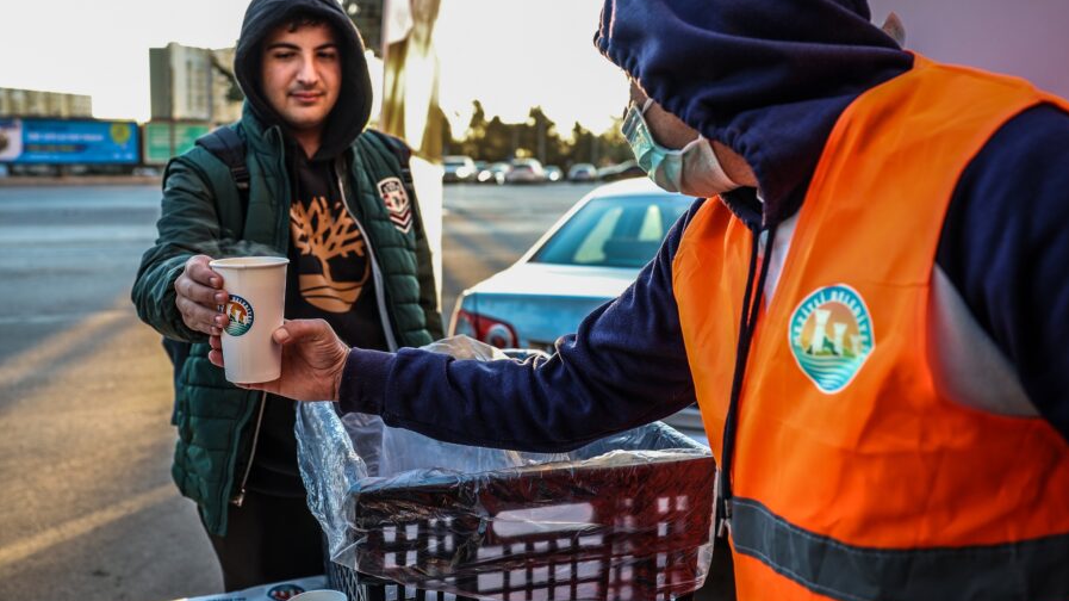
Estimate how far from the lens the white paper cup @ (x=253, y=316) is. Round it.

Approx. 1.3 m.

Compute the depth of the man in green hooded jacket @ (x=327, y=274) in camera coordinates. Round it.

Approx. 1.9 m.

Give me the depth of the green quilted jacket @ (x=262, y=233). Round it.

Approx. 1.9 m.

camera to the blue face mask distance pls
Round it.

Approx. 1.2 m.

Is pixel (x=627, y=502) nearer than 3 m to the camera or not? True or false?

True.

Distance of pixel (x=454, y=396) from the lens? Round it.

Approx. 1.4 m.

For pixel (x=1066, y=247) and pixel (x=776, y=484), which is farther from the camera?

Pixel (x=776, y=484).

How distant is the white paper cup @ (x=253, y=316) from the green quilted jacket @ (x=262, y=233)? Round it.

Approx. 0.6 m.

